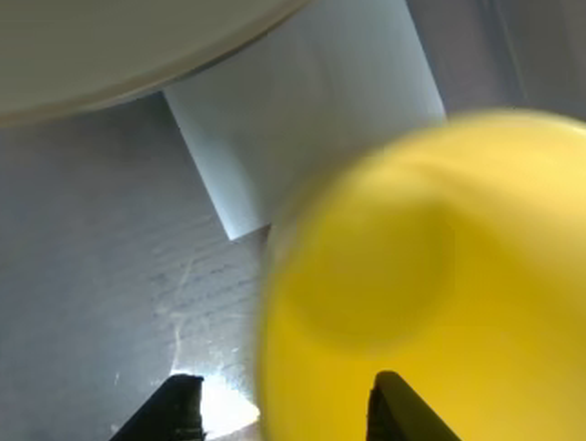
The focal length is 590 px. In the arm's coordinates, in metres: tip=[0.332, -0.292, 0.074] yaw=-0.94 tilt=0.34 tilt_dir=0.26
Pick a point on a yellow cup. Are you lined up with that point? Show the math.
Yellow cup: pixel (499, 268)
Spot straight below the gripper: (234, 271)
Gap right in the image ~ 0.063 m
Gap up in the image ~ 0.008 m
Image right, in the arm's axes = (cos(yaw), sin(yaw)) = (cos(-0.94), sin(-0.94)) = (0.590, -0.808)
Image up, in the arm's axes = (-sin(yaw), cos(yaw)) = (0.808, 0.590)
Move = gap right * image right + gap up * image up = 0.063 * (0.590, -0.808) + 0.008 * (0.808, 0.590) = (0.044, -0.046) m
Goal = tip + move = (0.332, -0.292) + (0.044, -0.046) = (0.376, -0.338) m
Length of the move = sqrt(0.044**2 + (-0.046)**2) = 0.064 m
Lined up (within 0.02 m)? 0.064 >= 0.02, so no
